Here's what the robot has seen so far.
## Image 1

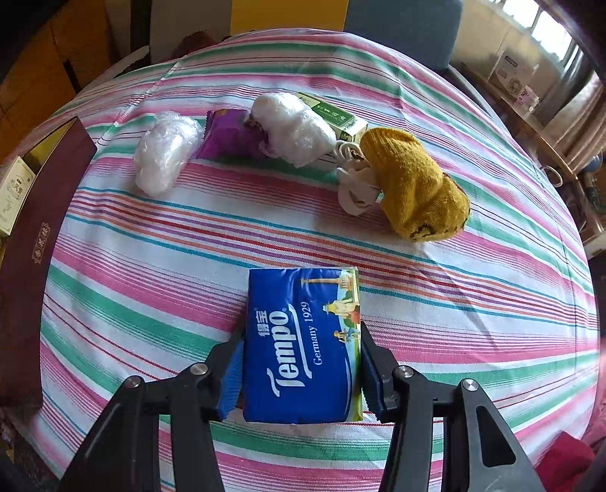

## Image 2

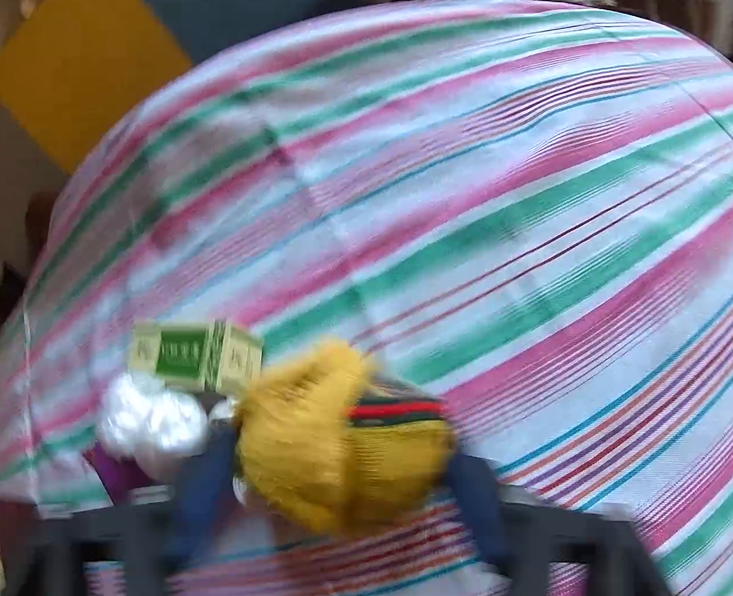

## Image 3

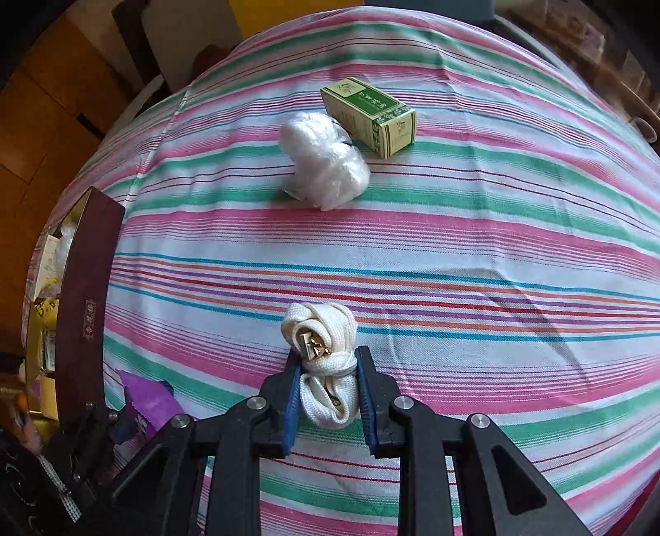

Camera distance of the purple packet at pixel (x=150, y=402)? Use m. 0.104 metres
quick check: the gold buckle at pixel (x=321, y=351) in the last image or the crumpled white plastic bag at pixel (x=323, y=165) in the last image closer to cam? The gold buckle
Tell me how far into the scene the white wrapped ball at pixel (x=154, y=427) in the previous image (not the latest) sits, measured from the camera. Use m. 0.120 metres
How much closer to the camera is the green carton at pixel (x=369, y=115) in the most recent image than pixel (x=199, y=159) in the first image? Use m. 0.044 metres
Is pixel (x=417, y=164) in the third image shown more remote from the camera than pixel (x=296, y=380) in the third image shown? Yes
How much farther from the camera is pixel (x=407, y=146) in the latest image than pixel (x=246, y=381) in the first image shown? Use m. 0.061 metres
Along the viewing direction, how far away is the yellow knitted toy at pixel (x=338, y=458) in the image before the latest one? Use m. 0.090 metres
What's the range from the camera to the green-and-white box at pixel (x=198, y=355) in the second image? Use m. 0.146 metres
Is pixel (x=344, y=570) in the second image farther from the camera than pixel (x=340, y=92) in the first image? No
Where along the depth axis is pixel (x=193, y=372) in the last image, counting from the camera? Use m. 0.137 metres
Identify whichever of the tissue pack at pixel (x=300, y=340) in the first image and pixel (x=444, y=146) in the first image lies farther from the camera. Pixel (x=444, y=146) in the first image
